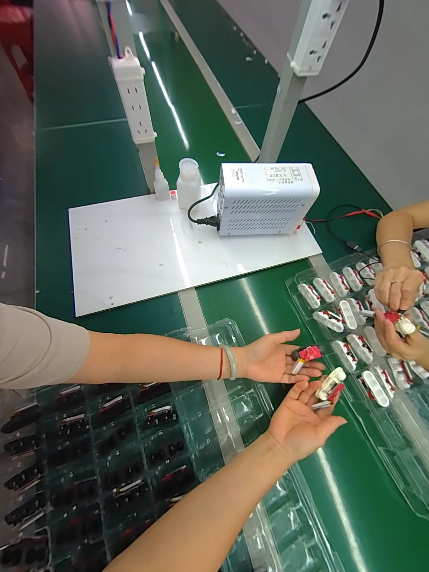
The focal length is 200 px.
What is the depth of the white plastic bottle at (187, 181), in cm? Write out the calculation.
Edge pixels: (187, 158), (187, 210)
Real size ≈ 13.0 cm
Size in the image = 210 - 158 = 52 px
Depth = focal length × real size / size in the image = 200 × 13.0 / 52 = 50.0 cm
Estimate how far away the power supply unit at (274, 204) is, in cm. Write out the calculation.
Edge pixels: (217, 198), (317, 198)
Real size ≈ 23.6 cm
Size in the image = 317 - 217 = 100 px
Depth = focal length × real size / size in the image = 200 × 23.6 / 100 = 47.2 cm
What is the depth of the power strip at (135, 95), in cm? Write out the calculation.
Edge pixels: (125, 48), (153, 142)
Real size ≈ 17.8 cm
Size in the image = √((153 - 125)² + (142 - 48)²) = 98 px
Depth = focal length × real size / size in the image = 200 × 17.8 / 98 = 36.3 cm
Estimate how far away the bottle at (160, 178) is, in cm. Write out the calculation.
Edge pixels: (155, 157), (165, 200)
Real size ≈ 11.4 cm
Size in the image = √((165 - 155)² + (200 - 157)²) = 44 px
Depth = focal length × real size / size in the image = 200 × 11.4 / 44 = 51.8 cm
